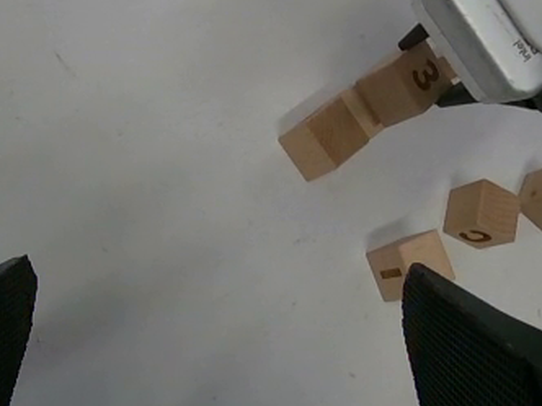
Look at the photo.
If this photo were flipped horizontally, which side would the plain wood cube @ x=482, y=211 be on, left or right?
left

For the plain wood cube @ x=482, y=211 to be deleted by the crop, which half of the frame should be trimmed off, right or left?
right

